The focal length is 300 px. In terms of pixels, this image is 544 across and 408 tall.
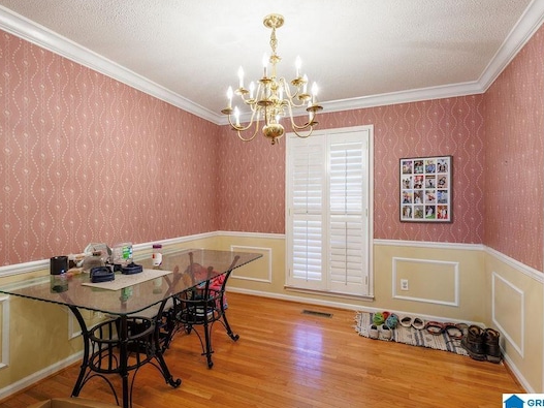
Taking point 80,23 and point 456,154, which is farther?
point 456,154

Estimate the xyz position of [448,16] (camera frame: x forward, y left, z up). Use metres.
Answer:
(2.17, -1.19, 1.28)

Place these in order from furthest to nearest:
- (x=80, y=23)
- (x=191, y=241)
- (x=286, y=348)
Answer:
(x=191, y=241), (x=286, y=348), (x=80, y=23)

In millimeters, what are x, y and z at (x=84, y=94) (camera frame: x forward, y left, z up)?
(2481, 1606, 933)

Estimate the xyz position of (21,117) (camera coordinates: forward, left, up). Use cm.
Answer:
(203, 178, 62)

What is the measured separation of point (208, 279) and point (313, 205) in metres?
2.18

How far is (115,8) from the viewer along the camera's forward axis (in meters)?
1.93

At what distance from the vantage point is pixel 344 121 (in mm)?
3892

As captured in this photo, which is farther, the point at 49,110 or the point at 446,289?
the point at 446,289

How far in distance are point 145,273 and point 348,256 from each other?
98.3 inches

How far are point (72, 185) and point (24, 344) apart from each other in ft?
3.97

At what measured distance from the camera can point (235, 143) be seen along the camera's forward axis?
441cm

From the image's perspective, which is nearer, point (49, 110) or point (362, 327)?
point (49, 110)

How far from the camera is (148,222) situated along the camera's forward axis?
316cm

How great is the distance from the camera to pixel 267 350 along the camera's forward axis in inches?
108

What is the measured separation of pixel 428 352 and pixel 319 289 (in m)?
1.40

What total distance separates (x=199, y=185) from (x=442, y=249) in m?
3.02

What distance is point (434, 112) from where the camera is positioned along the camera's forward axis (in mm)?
3558

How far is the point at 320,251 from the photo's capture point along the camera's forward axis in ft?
13.1

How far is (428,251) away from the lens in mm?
3581

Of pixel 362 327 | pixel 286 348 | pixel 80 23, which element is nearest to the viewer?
pixel 80 23

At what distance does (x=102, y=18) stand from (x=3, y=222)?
1.55 metres

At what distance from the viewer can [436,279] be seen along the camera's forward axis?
3552 millimetres
